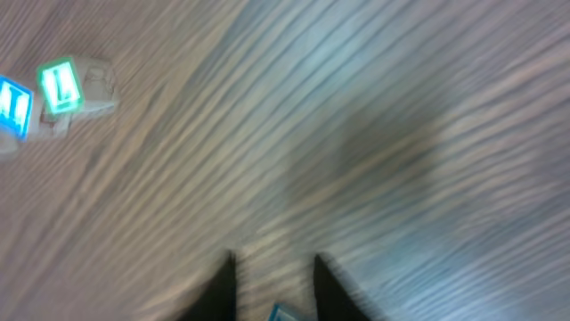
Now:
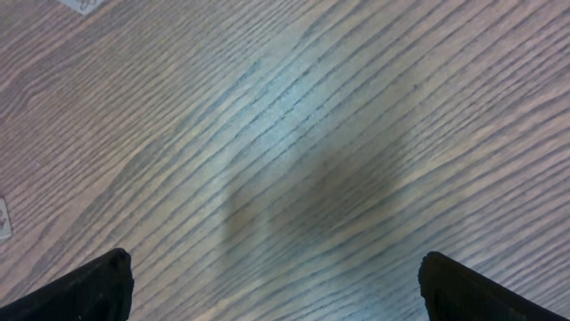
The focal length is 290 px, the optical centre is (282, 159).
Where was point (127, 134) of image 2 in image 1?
out of view
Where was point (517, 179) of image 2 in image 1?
out of view
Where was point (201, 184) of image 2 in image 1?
[332, 25]
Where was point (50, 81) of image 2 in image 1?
out of view
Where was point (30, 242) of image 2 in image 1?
[138, 113]
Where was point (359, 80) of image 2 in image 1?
out of view
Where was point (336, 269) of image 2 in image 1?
[505, 120]
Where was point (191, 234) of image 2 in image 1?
[319, 89]
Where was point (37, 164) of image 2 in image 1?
[139, 23]
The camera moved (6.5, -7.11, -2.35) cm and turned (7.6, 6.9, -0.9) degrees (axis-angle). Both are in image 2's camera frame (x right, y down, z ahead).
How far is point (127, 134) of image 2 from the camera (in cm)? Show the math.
Same point in image 1: out of view, so can't triangulate
Depth ≈ 20.5 cm
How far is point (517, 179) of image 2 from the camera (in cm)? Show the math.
Same point in image 1: out of view, so can't triangulate
Depth ≈ 17.7 cm
